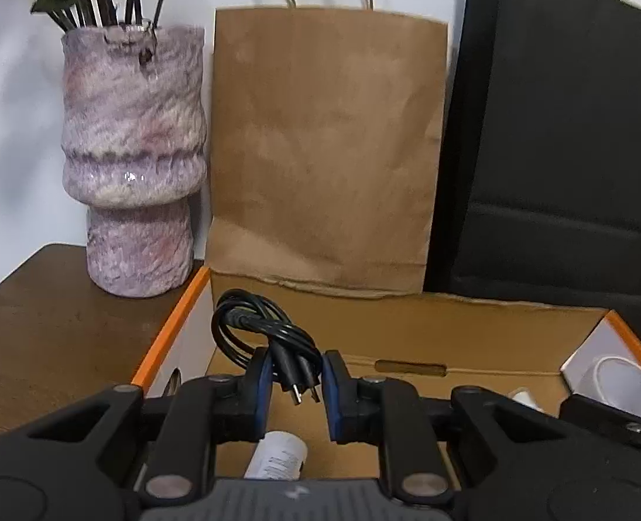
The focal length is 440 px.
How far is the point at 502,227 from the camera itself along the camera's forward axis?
332 millimetres

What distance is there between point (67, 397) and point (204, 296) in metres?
0.13

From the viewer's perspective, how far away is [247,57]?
34.6 cm

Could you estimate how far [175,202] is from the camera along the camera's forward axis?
14.68 inches

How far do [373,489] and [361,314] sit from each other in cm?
25.7

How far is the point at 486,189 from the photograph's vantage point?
32.0 cm

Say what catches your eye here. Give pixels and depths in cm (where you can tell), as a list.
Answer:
- purple vase (134, 160): 31.2 cm
- open cardboard box (477, 329): 31.8 cm
- coiled black cable (265, 328)
- tape roll (626, 388): 25.5 cm
- brown paper bag (328, 142): 35.5 cm
- white bottle (276, 455): 21.5 cm

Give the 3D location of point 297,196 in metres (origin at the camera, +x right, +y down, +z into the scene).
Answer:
(-0.020, -0.055, 0.375)

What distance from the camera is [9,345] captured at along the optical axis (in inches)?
11.50

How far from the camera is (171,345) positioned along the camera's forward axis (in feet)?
0.77

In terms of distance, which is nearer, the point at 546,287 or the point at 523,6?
the point at 523,6

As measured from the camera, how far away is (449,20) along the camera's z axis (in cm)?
35.9

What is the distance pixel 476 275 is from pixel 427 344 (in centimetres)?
7.4

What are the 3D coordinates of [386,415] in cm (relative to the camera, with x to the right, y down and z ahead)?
(1.4, 3.3, 8.8)

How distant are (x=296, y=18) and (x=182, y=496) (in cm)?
36.0

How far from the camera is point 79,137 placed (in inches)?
11.72

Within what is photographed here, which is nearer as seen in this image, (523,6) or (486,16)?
(523,6)

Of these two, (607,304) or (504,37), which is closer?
(504,37)
